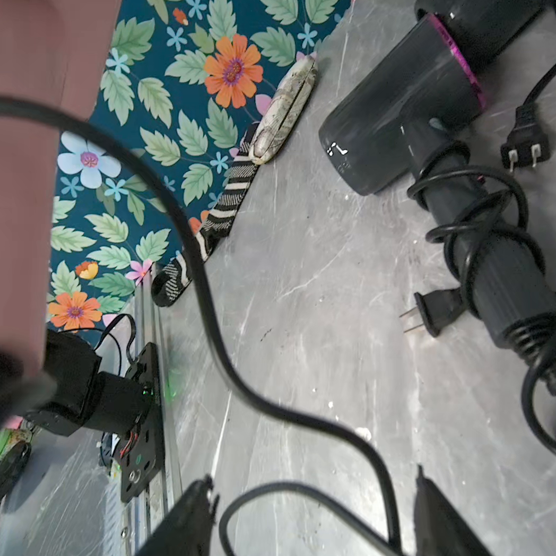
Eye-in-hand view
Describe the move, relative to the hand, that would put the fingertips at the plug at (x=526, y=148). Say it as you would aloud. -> right by one hundred forty-one millimetres; up by sixty-four millimetres; forward by one hundred eighty millimetres
